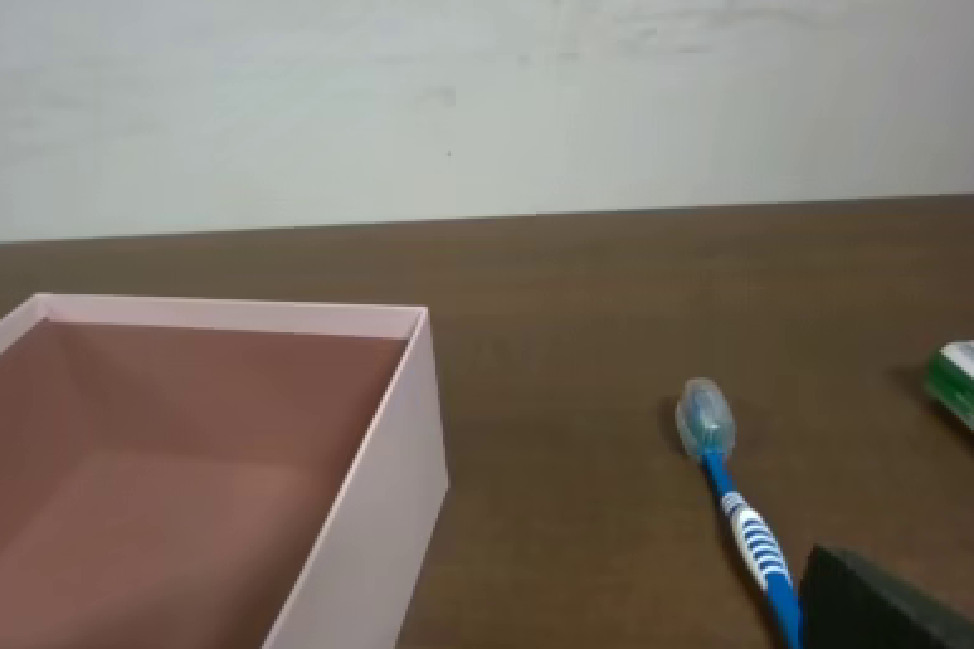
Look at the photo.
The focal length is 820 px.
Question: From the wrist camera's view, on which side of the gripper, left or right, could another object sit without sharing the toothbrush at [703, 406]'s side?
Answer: left

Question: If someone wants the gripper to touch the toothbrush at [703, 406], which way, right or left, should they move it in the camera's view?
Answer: right

